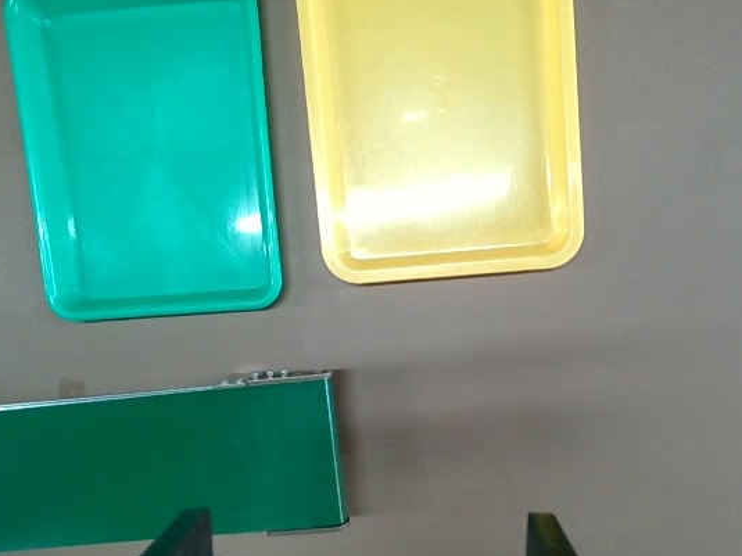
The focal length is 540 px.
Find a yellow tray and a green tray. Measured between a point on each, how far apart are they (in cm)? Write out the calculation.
Yellow tray: pixel (444, 103), depth ~ 55.0 cm
Green tray: pixel (139, 89), depth ~ 55.8 cm
Difference across the image ~ 32.0 cm
Depth difference = 55.8 - 55.0 = 0.8 cm
Straight-line distance = sqrt(difference across the image**2 + depth difference**2) = sqrt(32.0**2 + 0.8**2) = 32.0 cm
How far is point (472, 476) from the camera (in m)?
0.60
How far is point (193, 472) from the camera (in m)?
0.53
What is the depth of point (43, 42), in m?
0.56
